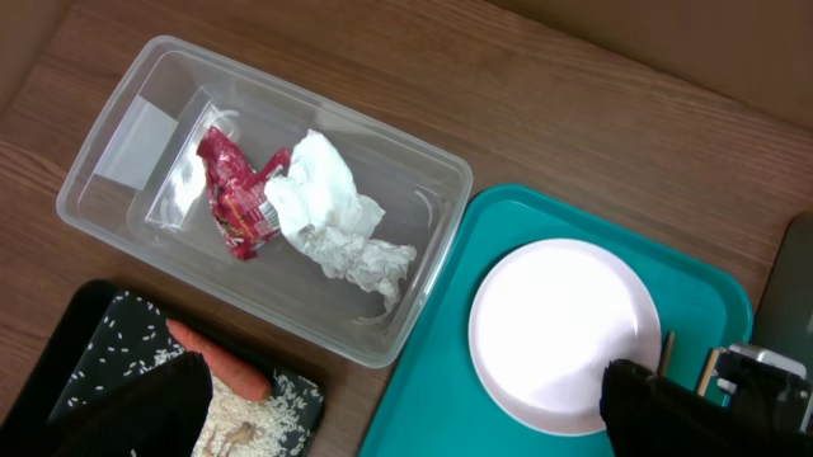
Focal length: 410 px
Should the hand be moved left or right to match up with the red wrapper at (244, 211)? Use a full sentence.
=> Aligning the TCP with the red wrapper at (244, 211) requires a shift to the left.
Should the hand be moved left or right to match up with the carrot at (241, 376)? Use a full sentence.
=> Aligning the TCP with the carrot at (241, 376) requires a shift to the left.
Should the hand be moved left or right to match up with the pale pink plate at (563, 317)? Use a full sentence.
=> Aligning the TCP with the pale pink plate at (563, 317) requires a shift to the right.
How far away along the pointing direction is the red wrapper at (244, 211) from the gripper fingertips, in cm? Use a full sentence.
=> For the fingertips to be even with the red wrapper at (244, 211), the arm must advance 30.4 cm.
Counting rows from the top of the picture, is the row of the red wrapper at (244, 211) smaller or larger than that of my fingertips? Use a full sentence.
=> The row number is smaller for the red wrapper at (244, 211).
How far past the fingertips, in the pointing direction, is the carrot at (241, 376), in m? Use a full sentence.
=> Moving straight along its axis, the tool tip reaches the level of the carrot at (241, 376) after 0.224 m.
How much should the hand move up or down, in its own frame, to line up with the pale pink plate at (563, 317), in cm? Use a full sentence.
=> The gripper's vertical error to the pale pink plate at (563, 317), expressed in its own frame, is 19.3 cm down.
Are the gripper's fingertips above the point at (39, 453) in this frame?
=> Yes.
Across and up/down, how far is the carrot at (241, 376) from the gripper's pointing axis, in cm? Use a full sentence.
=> The alignment correction needed for the carrot at (241, 376) in the gripper's frame is 16.1 cm left and 23.1 cm down.
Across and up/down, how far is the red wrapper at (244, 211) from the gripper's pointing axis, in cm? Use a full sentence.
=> Aligning the claw with the red wrapper at (244, 211) in the gripper's own frame takes 16.3 cm left and 9.1 cm down.
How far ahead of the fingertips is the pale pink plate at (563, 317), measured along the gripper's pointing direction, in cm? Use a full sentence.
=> The approach-axis offset between the TCP and the pale pink plate at (563, 317) is 26.7 cm.
